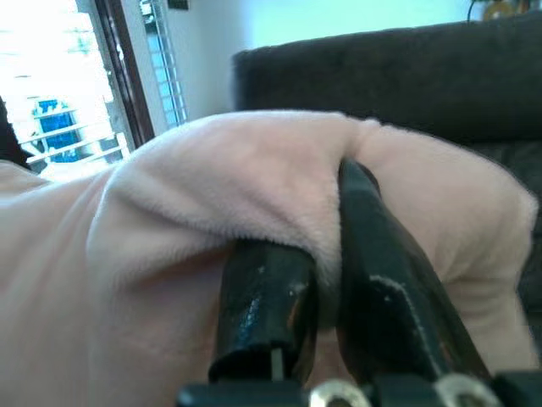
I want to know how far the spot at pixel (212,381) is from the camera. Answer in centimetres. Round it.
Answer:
6 centimetres
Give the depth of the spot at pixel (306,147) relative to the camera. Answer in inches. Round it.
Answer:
3 inches
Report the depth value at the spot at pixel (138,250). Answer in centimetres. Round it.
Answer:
7 centimetres
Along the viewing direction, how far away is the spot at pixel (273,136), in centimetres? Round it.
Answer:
7 centimetres
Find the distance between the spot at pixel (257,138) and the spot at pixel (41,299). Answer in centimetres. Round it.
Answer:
8 centimetres
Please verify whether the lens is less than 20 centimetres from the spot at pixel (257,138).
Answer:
yes
